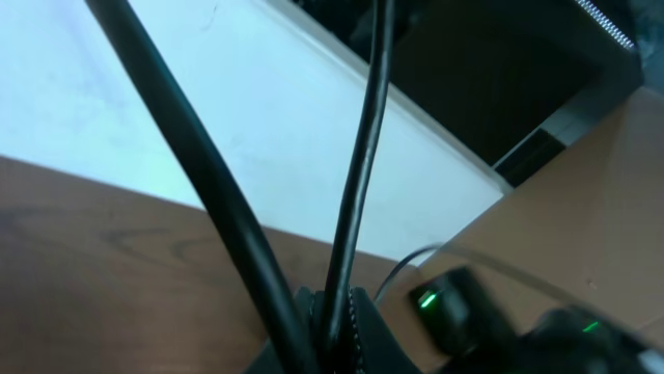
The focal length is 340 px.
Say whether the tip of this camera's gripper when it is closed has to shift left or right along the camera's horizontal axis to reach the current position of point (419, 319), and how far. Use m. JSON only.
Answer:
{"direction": "right", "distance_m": 0.075}

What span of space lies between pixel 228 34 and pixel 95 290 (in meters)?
0.362

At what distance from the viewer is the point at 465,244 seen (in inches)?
39.86

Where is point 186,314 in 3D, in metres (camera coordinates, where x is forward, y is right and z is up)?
(0.463, -0.205, -0.176)

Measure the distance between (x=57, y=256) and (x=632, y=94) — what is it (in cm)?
120.0

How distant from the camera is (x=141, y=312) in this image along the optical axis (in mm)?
424

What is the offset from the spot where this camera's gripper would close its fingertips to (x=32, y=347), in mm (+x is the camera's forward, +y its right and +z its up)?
(237, -299, -126)

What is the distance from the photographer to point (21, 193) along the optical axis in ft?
1.408

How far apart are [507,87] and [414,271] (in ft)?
1.984

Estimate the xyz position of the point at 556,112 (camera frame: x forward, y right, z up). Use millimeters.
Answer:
(845, 562, 187)

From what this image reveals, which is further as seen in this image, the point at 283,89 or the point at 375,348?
the point at 283,89

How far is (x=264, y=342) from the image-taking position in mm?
516

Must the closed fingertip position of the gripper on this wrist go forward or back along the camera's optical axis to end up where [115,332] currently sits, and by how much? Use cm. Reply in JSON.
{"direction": "forward", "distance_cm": 29.4}

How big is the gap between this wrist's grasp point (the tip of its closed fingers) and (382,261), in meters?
0.911

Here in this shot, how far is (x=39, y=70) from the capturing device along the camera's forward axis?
39.8 cm

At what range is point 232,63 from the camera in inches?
18.39

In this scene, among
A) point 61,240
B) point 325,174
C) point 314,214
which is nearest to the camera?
point 61,240

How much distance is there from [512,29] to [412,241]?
0.586 metres

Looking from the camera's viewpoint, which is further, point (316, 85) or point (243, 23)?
point (316, 85)

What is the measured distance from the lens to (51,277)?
38.5cm

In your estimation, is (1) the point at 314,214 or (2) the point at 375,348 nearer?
(2) the point at 375,348

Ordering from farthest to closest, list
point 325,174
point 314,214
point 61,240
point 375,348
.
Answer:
point 314,214
point 325,174
point 61,240
point 375,348

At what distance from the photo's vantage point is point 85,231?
0.450 m

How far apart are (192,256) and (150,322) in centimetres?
13.2

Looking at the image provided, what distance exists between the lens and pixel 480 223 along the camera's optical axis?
99.6 centimetres

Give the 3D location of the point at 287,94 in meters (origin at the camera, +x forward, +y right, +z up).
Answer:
(0.526, -0.073, 0.145)

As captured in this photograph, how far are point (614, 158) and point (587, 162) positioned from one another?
5.3 cm
